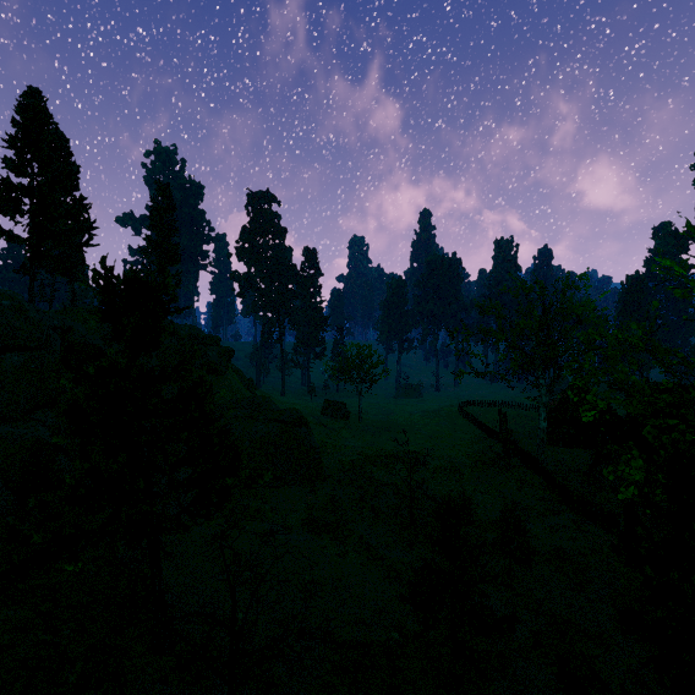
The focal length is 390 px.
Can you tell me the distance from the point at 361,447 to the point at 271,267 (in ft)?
160

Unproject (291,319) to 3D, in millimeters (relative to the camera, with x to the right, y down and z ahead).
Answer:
(-11226, -5507, 78407)

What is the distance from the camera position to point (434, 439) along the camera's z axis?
4443 cm

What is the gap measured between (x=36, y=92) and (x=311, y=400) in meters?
58.2

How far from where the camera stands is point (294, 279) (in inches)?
3069

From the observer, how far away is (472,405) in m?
69.1

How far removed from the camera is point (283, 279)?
7927 centimetres

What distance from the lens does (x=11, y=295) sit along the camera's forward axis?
66.8ft

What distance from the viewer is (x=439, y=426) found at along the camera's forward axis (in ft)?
174

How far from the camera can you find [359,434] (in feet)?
144

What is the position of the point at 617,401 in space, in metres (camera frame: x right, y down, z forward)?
(6.04, 1.23, 8.95)

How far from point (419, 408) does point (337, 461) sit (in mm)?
42288

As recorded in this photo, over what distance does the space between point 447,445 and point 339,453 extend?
12.5 metres

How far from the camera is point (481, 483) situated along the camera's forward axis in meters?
31.7

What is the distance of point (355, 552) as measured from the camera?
19.5 m

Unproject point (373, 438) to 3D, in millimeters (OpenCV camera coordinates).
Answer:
(2885, 10119, 43195)

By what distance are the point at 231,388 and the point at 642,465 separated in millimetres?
38275

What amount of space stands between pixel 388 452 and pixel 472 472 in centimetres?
827

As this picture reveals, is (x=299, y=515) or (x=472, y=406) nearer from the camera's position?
(x=299, y=515)
